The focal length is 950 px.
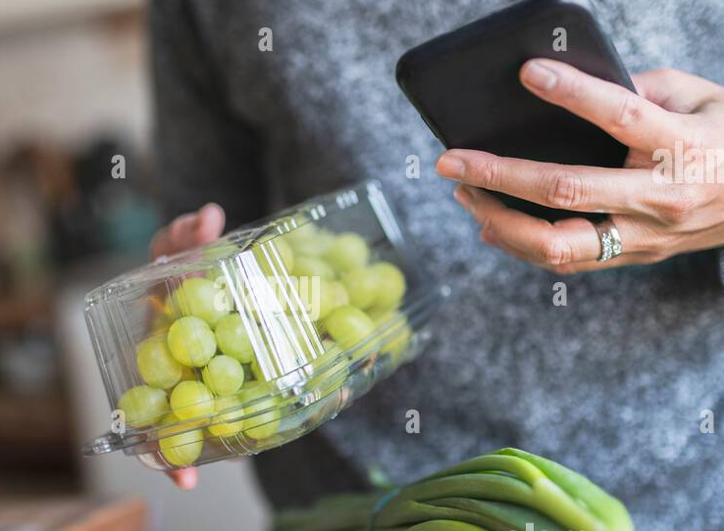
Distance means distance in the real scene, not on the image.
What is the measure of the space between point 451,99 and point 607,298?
0.31 meters

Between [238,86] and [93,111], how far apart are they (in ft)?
6.77

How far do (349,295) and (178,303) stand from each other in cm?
11

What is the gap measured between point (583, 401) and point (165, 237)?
0.35m

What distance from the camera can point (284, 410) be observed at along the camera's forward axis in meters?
0.49

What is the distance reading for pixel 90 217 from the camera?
2595 millimetres

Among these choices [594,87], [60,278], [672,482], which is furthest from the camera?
[60,278]

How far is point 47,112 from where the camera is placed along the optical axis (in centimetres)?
284

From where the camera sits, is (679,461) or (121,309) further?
(679,461)

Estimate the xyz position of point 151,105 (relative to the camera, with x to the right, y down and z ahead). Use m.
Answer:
(-0.23, -0.17, 1.02)

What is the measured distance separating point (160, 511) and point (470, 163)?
754 mm

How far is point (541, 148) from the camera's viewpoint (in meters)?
0.55

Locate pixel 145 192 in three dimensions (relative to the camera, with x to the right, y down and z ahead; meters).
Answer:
(-0.61, -0.21, 2.65)

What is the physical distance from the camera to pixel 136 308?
0.51 metres

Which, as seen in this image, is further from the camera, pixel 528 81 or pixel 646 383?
pixel 646 383

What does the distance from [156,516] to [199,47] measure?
0.51m

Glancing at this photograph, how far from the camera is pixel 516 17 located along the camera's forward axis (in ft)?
1.57

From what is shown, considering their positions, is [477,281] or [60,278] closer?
[477,281]

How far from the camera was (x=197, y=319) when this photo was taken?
483 millimetres

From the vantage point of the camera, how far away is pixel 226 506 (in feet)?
6.09

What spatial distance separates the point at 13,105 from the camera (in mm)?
2881

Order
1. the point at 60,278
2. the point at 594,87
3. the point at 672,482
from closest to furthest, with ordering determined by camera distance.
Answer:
the point at 594,87 < the point at 672,482 < the point at 60,278

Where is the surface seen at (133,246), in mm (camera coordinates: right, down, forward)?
(-615, -52, 2524)
